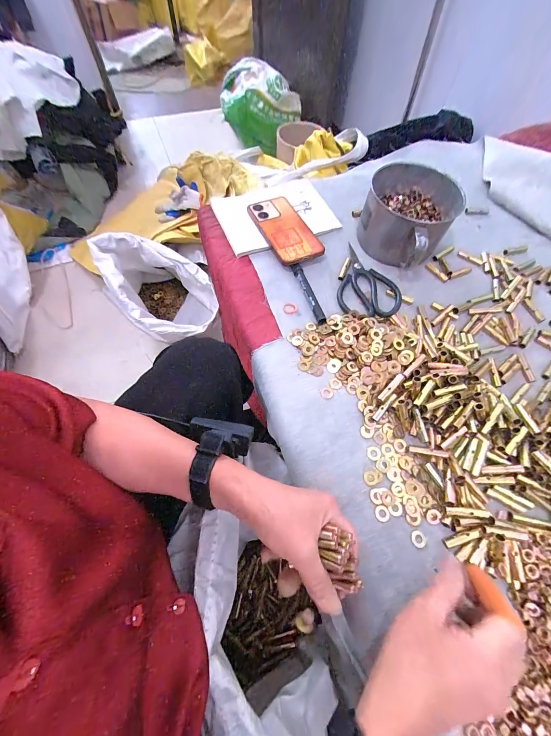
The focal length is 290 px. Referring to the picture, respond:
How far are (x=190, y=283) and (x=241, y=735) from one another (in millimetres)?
743

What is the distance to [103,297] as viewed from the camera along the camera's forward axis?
3.019 ft

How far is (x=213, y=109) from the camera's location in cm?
119.6

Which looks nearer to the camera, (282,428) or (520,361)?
(282,428)

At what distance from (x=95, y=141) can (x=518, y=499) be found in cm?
136.1

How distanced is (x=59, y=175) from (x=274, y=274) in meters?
0.88

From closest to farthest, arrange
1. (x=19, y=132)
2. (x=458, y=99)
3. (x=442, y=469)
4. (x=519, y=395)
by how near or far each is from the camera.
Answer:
(x=442, y=469), (x=519, y=395), (x=19, y=132), (x=458, y=99)

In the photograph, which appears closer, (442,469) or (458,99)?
(442,469)

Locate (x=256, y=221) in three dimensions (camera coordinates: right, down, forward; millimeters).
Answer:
(-32, -250, 498)

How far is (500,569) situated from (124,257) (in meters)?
0.89

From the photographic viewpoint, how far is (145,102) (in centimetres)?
124.6

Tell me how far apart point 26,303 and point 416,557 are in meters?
1.11

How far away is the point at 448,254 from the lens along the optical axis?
50.1 centimetres

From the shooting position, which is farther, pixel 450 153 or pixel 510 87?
pixel 510 87

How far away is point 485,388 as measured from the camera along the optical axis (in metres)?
0.39

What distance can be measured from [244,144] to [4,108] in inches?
31.16

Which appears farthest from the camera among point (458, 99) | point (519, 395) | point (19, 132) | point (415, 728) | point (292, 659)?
point (458, 99)

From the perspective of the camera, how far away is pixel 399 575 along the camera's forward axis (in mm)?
304

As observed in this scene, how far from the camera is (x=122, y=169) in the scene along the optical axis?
1047 mm

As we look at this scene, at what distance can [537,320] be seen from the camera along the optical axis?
446mm

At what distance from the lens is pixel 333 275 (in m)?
0.47

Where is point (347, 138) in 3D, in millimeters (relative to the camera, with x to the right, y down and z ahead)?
(216, -683, 873)

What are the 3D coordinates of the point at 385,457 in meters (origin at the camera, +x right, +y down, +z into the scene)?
(0.134, 0.109, 0.357)
